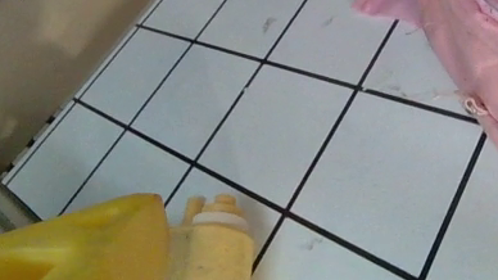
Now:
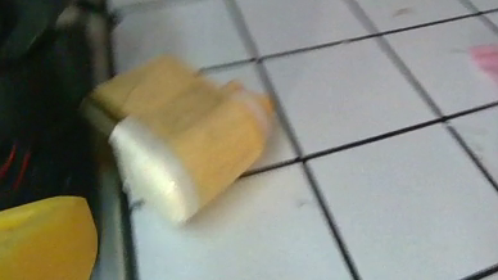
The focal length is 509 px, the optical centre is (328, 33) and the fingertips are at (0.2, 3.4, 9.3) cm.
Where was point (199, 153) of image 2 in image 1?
out of view
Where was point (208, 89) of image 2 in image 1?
[175, 234]
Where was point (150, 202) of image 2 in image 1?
out of view
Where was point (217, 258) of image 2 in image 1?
out of view
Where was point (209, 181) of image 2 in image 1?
out of view
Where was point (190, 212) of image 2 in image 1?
out of view
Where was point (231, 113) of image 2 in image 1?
[204, 239]
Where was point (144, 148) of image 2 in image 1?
out of view
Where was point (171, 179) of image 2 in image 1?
out of view
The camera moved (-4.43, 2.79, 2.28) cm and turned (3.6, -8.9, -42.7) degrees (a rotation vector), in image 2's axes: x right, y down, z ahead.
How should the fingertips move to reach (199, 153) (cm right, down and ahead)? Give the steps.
In image 1: out of view, so can't triangulate
Depth by eye ~ 25.1 cm
Right of the camera = (x - centre x) * depth / focal length = (199 - 328) * 25.1 / 509 = -6.4 cm
Down from the camera = (y - centre y) * depth / focal length = (153 - 33) * 25.1 / 509 = 5.9 cm
Offset = (right, down, depth) - fingertips = (-6.4, 5.9, 25.1) - (0.2, 3.4, 9.3) = (-6.6, 2.5, 15.8) cm
Between the fingers? no
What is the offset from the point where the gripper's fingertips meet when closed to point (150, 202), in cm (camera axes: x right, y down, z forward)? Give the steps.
In image 1: out of view, so can't triangulate
Depth by eye ~ 26.3 cm
Right of the camera = (x - centre x) * depth / focal length = (150 - 328) * 26.3 / 509 = -9.2 cm
Down from the camera = (y - centre y) * depth / focal length = (202 - 33) * 26.3 / 509 = 8.7 cm
Offset = (right, down, depth) - fingertips = (-9.2, 8.7, 26.3) - (0.2, 3.4, 9.3) = (-9.4, 5.3, 17.0) cm
Between the fingers? no
